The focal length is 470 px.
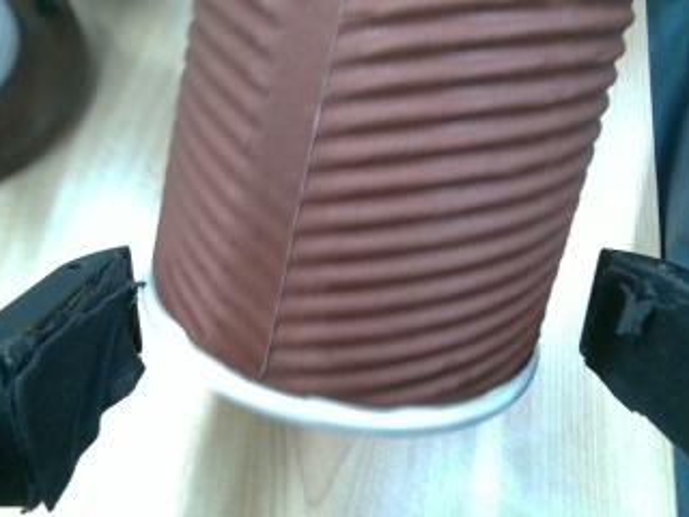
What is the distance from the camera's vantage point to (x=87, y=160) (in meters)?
0.167

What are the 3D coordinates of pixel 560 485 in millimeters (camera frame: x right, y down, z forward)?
(73, 77, 163)

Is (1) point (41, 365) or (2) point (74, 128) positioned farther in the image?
(2) point (74, 128)

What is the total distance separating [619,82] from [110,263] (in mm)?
234

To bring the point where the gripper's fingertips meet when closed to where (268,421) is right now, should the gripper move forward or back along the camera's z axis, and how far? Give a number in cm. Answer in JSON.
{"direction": "forward", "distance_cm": 4.0}

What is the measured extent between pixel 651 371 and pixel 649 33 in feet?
0.829

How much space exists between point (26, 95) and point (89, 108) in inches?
0.83

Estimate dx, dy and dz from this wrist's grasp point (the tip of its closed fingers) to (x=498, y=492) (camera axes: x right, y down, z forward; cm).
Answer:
(4.9, 7.6, 4.7)

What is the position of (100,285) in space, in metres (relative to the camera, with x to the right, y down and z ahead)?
(-0.042, 0.005, 0.077)

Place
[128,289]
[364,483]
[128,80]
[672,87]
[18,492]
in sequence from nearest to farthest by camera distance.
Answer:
[18,492], [128,289], [364,483], [128,80], [672,87]

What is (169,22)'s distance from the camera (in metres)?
0.190

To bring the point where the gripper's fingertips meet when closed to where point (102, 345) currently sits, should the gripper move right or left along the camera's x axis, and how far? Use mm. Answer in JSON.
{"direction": "left", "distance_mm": 43}

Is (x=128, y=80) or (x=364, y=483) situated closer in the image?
(x=364, y=483)

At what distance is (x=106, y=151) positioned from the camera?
0.169 metres

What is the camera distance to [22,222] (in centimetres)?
15.6

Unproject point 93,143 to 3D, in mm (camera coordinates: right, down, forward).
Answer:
(-94, -43, 169)

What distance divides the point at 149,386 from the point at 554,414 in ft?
0.459

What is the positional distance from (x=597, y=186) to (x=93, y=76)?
0.211 m

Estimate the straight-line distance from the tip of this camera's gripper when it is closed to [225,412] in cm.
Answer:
7.4

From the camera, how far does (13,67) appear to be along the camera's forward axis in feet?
0.523

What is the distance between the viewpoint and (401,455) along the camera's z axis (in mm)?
156

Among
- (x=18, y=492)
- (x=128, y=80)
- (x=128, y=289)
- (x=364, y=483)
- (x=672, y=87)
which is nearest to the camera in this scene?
(x=18, y=492)

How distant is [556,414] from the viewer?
17.0 cm

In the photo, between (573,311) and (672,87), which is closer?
(573,311)

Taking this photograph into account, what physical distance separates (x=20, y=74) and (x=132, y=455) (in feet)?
0.456

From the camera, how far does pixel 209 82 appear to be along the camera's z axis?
6.9 centimetres

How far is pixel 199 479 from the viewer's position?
0.143 meters
